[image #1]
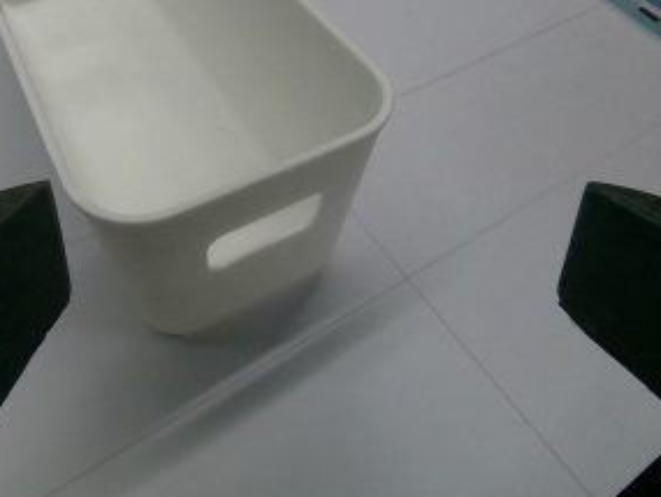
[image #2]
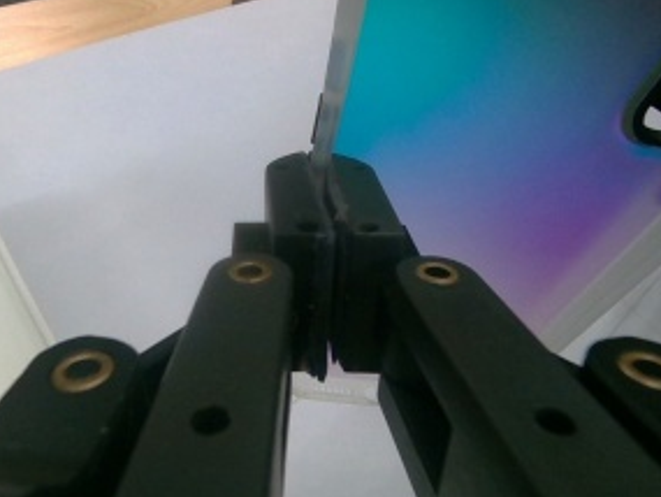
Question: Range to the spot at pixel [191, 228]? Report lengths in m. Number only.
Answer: 0.300

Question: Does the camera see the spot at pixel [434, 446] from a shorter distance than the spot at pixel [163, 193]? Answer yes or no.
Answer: Yes

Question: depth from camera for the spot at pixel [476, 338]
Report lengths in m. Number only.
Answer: 0.067

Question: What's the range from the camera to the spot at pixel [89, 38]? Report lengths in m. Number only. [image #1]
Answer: 0.284

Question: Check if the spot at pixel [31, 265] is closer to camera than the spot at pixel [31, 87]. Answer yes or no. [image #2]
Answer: Yes

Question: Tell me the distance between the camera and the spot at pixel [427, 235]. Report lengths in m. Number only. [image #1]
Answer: 0.242

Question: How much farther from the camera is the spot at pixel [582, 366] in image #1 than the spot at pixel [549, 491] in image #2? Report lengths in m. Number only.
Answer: 0.171

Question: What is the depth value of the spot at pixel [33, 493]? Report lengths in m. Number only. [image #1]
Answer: 0.165

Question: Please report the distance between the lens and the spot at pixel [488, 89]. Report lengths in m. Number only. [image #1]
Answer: 0.301

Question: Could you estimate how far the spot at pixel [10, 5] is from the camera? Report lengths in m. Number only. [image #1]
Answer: 0.289

